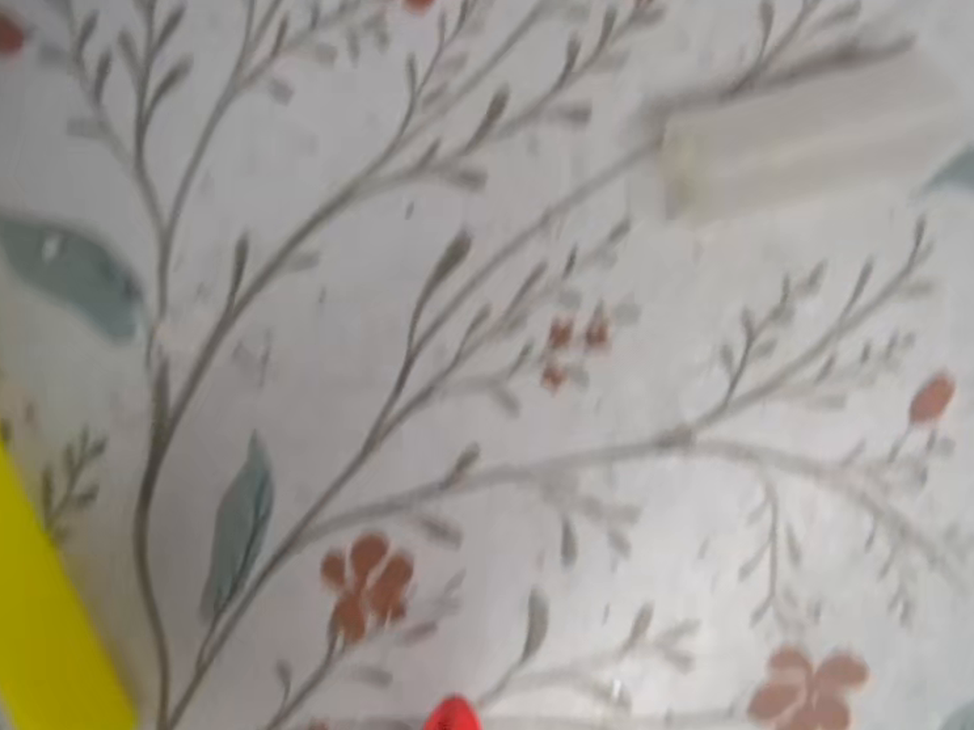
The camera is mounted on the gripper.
the loose cap span: 4.6 cm.
